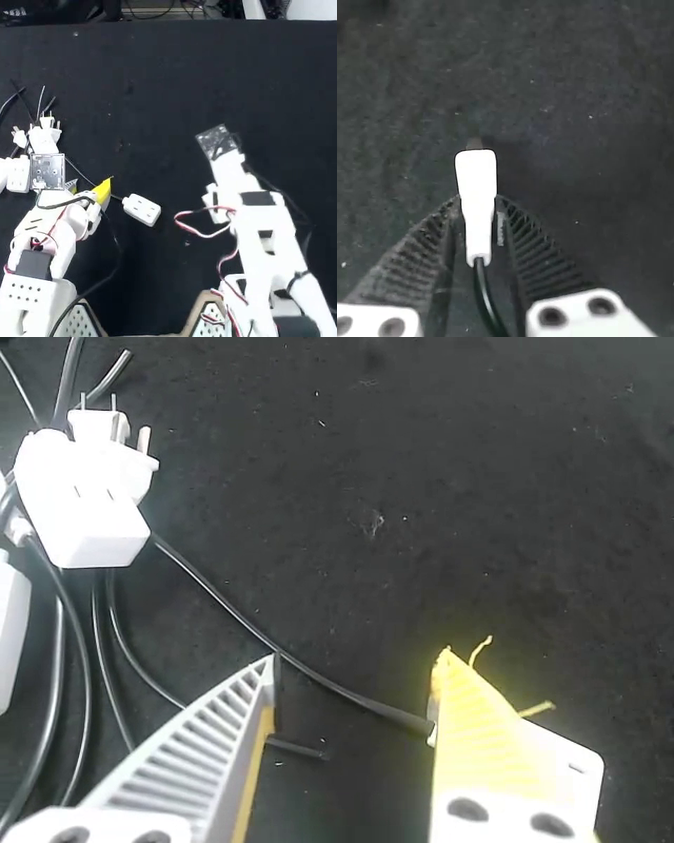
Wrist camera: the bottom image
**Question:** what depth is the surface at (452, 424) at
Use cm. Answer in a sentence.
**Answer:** The picture puts the surface at (452, 424) at a depth of 26.4 centimeters.

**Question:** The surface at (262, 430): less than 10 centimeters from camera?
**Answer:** No

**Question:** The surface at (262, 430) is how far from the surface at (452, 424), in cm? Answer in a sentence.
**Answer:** The straight-line distance between the surface at (452, 424) and the surface at (262, 430) is 10.5 centimeters.

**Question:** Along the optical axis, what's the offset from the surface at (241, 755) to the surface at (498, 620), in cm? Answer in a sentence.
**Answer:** Relative to the camera, the surface at (498, 620) is deeper than the surface at (241, 755) by 11.6 centimeters.

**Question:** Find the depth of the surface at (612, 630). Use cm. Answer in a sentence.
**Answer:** The camera sees the surface at (612, 630) at a depth of 21.8 centimeters.

